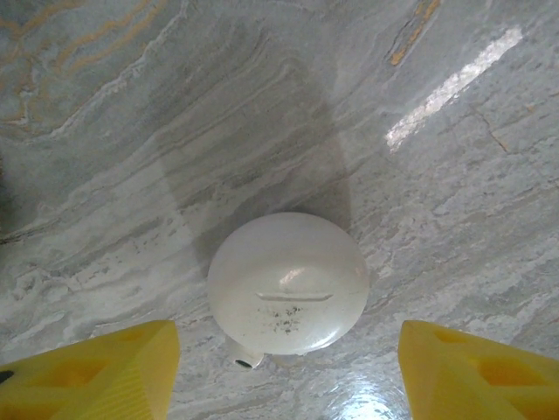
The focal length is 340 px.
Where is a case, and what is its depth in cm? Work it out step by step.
Pixel: (288, 283)
Endpoints: (210, 309), (364, 258)
Span in pixels = sqrt((364 - 210)^2 + (309 - 258)^2) = 162 px
Actual span: about 4.8 cm
Depth = focal length * actual span / span in pixels = 340 * 4.8 / 162 = 10.1 cm
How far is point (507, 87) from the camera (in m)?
0.091
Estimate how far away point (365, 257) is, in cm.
11.7
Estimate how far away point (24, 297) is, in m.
0.117
